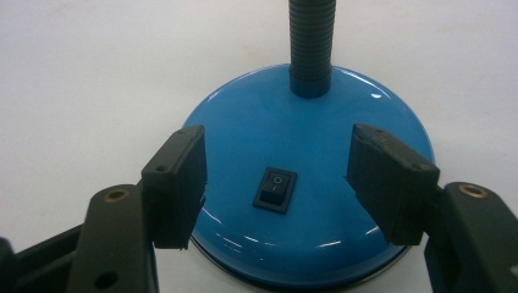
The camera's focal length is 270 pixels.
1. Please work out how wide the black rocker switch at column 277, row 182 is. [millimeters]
14mm.
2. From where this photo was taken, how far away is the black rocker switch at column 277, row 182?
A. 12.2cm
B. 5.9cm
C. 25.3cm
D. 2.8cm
A
